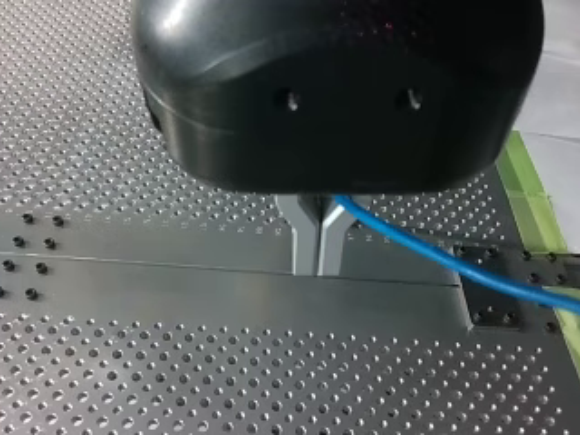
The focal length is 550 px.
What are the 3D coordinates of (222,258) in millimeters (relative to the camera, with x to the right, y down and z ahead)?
(-69, 41, 556)

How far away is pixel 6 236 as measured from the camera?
0.543m

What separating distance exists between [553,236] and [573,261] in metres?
0.035

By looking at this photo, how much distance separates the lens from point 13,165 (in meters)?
0.608

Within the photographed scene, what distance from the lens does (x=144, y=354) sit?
1.567ft

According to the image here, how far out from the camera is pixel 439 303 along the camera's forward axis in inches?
21.72

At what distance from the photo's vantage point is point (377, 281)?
1.844ft

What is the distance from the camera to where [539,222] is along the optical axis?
2.121ft

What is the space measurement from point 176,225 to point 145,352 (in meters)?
0.149

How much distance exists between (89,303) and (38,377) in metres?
0.079

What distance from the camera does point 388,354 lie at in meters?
0.505

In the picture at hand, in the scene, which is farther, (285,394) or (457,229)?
(457,229)

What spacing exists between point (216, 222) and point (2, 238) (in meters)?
0.212

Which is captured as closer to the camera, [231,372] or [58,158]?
[231,372]

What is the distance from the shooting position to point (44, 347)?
47.0cm

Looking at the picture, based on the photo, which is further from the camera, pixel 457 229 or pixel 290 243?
pixel 457 229

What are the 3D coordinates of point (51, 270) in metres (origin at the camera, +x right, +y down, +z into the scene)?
(-0.228, 0.051, 0.522)

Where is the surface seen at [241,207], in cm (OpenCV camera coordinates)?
(-5.3, -1.1, 60.7)

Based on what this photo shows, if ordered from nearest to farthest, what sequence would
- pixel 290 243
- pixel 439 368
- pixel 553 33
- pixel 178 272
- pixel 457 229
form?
pixel 439 368
pixel 178 272
pixel 290 243
pixel 457 229
pixel 553 33

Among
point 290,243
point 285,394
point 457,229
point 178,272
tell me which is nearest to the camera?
point 285,394

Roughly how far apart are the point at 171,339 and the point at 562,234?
0.451 m

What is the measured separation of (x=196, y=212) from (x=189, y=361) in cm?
17.6

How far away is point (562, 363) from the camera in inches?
20.51
